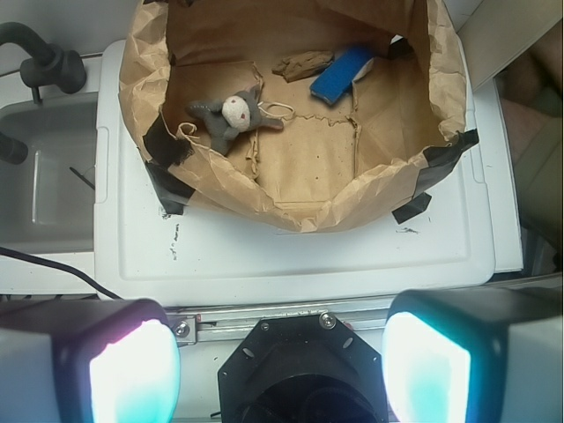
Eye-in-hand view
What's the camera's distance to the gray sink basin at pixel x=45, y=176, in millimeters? Around 322 mm.
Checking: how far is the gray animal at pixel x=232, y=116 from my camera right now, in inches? Around 10.2 in.
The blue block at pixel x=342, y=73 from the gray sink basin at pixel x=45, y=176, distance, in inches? Around 13.8 in.
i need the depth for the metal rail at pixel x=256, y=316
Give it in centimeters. Around 28.0 cm.
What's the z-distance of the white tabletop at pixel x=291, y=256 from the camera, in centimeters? Around 28.8 cm.
